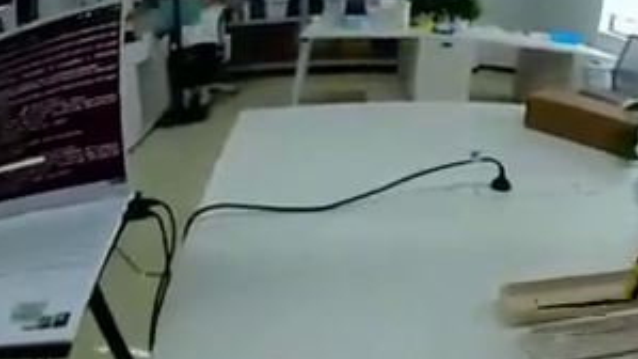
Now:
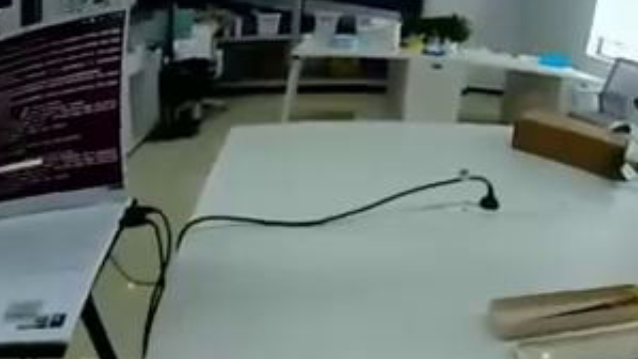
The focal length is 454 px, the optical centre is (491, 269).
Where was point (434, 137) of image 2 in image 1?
[444, 118]
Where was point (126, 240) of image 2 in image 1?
[131, 233]
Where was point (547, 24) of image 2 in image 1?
[558, 2]
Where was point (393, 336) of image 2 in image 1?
[401, 324]
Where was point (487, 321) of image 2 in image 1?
[498, 307]
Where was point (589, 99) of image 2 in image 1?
[602, 76]
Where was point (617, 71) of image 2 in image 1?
[630, 48]
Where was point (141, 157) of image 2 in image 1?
[152, 144]
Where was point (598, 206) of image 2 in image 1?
[611, 186]
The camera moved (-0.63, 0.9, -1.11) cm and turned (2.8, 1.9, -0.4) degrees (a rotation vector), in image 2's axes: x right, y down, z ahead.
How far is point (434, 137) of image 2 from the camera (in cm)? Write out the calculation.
In image 1: (444, 118)
Lens distortion: too large to triangulate
Depth by eye ~ 118.0 cm
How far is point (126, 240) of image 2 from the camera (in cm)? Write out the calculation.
In image 1: (131, 233)
Lens distortion: too large to triangulate
Depth by eye ~ 200.5 cm
